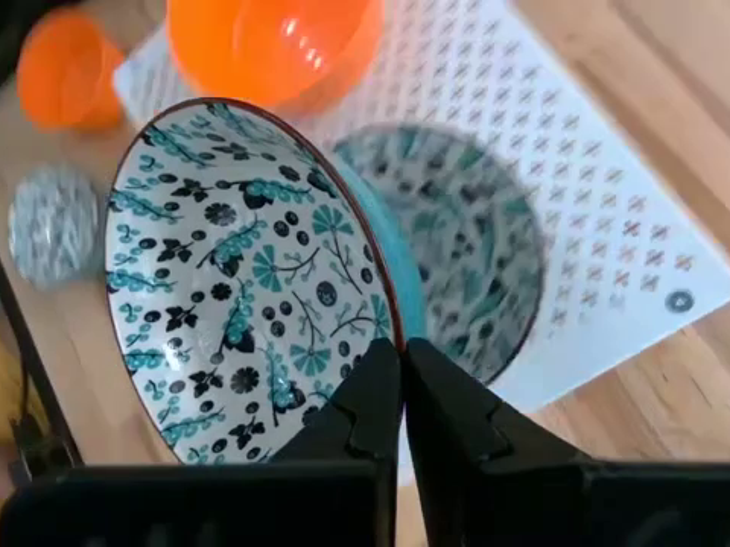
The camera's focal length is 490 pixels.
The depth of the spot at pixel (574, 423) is 349 mm.
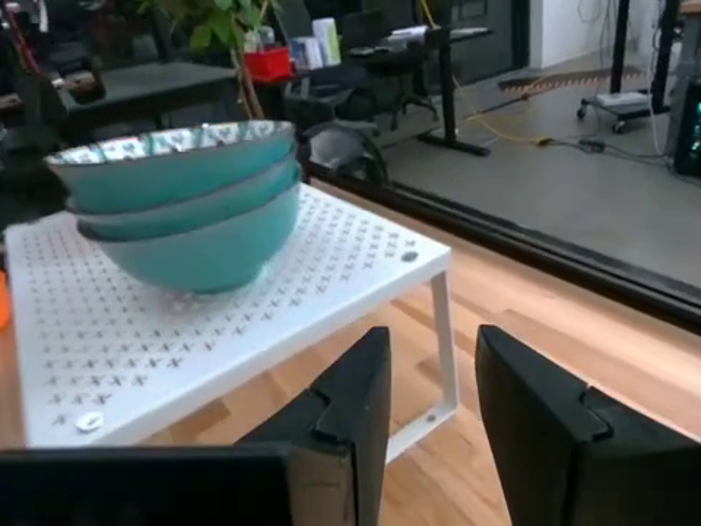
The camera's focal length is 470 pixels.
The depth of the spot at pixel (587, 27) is 4301 mm.
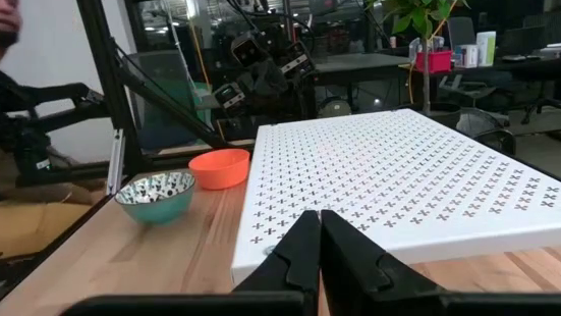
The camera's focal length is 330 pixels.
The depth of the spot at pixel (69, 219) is 671 mm.
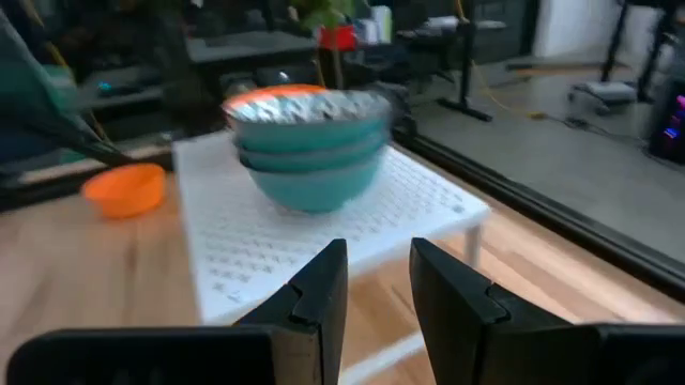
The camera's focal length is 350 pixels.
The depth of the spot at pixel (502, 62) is 4162 mm.
